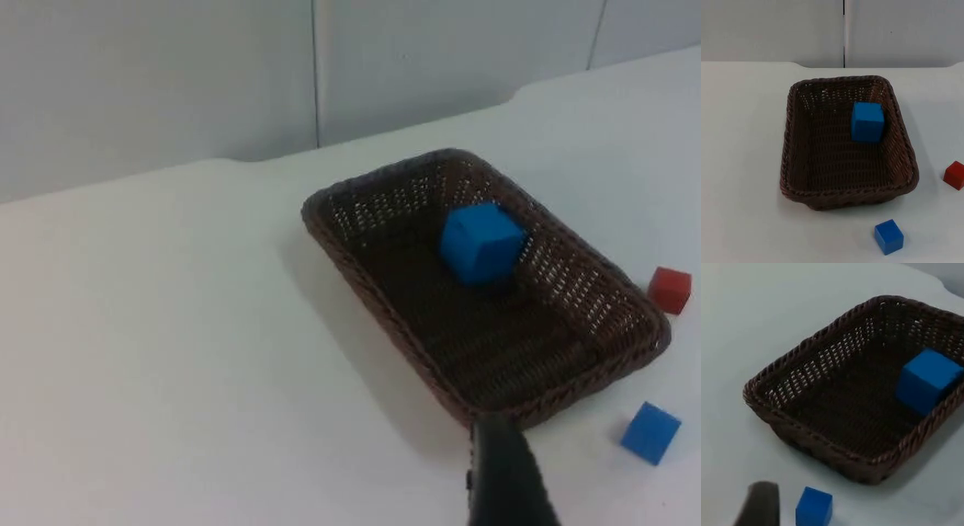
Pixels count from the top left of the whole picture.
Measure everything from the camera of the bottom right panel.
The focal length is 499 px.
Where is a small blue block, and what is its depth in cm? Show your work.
Location: (813, 511)
Opposite edges: (797, 506), (831, 517)
Apparent size = sqrt((831 - 797)^2 + (517 - 506)^2) = 36 px
Actual size ≈ 3.4 cm
Depth = focal length * actual size / apparent size = 499 * 3.4 / 36 = 47.1 cm
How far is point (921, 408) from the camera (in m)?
0.578
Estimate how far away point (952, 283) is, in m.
0.837
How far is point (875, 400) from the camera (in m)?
0.607
